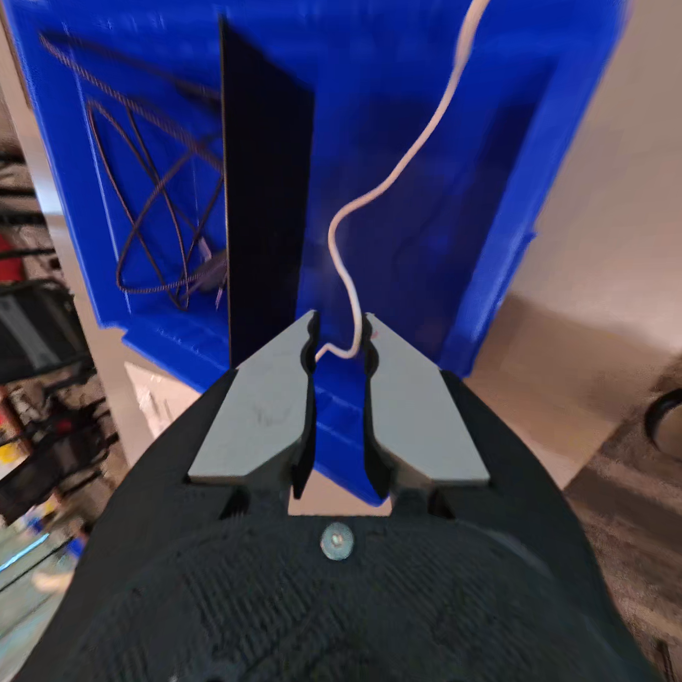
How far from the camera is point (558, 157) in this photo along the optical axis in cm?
10.9

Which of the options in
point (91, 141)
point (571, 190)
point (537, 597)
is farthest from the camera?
point (91, 141)

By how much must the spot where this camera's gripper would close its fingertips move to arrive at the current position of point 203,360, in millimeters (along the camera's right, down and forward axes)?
(-112, 31, 81)

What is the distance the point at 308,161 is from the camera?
0.678ft

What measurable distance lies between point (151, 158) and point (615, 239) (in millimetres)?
324

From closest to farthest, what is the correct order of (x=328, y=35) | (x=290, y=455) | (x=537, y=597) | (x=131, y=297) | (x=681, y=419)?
(x=537, y=597) → (x=290, y=455) → (x=328, y=35) → (x=131, y=297) → (x=681, y=419)

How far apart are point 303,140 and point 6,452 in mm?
3247

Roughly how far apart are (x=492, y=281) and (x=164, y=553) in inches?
5.74

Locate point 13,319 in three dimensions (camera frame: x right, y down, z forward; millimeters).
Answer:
(-1565, -101, 1368)

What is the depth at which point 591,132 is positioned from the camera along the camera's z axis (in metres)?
0.136

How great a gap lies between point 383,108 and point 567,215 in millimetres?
122

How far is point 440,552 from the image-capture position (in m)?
0.048

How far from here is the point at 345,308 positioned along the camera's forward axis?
0.240 m

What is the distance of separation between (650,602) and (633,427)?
0.693m

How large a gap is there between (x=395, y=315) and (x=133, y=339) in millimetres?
221

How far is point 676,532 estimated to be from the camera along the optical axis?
850 millimetres

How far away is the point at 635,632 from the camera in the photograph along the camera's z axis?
3.387 ft

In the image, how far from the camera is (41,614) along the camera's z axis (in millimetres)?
4468

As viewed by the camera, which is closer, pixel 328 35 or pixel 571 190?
pixel 328 35

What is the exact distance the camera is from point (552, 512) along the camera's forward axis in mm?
57

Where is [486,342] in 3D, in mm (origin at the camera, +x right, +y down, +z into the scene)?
(99, 1, 195)

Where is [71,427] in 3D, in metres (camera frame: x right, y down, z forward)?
(-1.960, 0.628, 2.079)

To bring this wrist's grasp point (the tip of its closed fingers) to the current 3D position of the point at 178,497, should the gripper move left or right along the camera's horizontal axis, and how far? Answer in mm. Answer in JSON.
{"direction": "left", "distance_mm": 34}

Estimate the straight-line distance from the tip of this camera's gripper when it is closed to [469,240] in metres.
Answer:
0.095

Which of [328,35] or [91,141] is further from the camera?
[91,141]

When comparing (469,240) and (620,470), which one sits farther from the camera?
(620,470)

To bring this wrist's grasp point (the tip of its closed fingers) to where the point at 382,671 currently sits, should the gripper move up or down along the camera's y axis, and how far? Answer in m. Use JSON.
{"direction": "down", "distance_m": 0.058}
